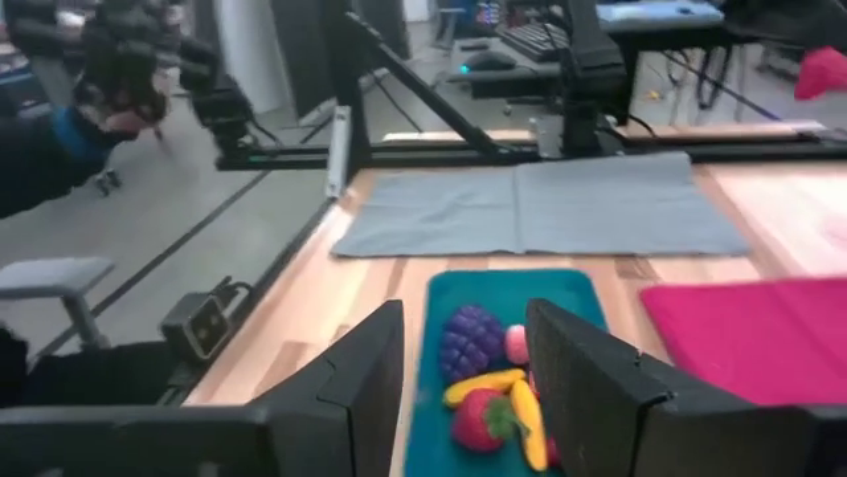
camera depth of the strawberry seen at (483,419) (centimeters) = 26.9
the strawberry seen at (483,419) grip opening (centimeters) = 3.5
depth of the produce seen at (471,335) (centimeters) = 32.3
the produce seen at (471,335)_width (centimeters) = 4.7
